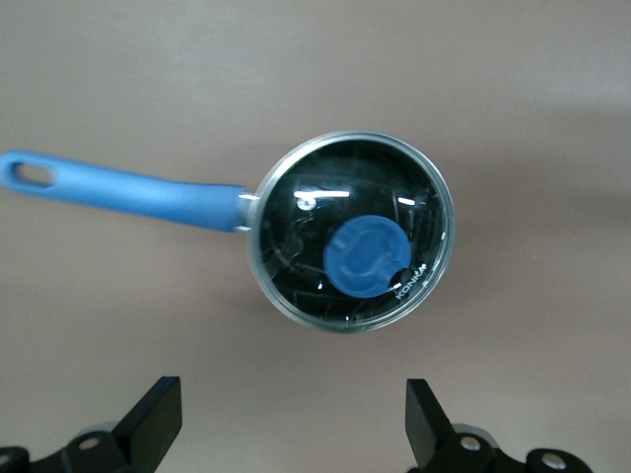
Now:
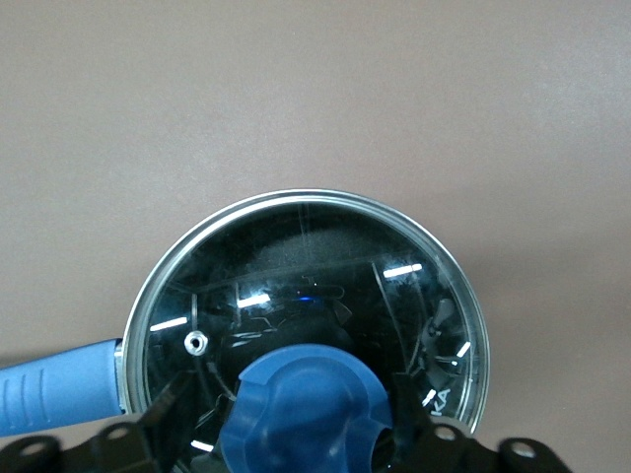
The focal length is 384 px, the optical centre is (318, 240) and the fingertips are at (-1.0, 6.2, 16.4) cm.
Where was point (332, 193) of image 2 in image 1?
[392, 138]
